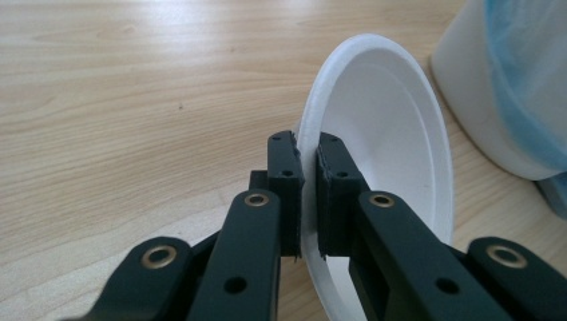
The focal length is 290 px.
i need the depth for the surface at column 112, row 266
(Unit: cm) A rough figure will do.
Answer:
Depth: 14 centimetres.
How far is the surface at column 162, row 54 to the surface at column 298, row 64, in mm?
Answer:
About 113 millimetres apart.
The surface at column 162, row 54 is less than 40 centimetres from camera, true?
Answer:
Yes.
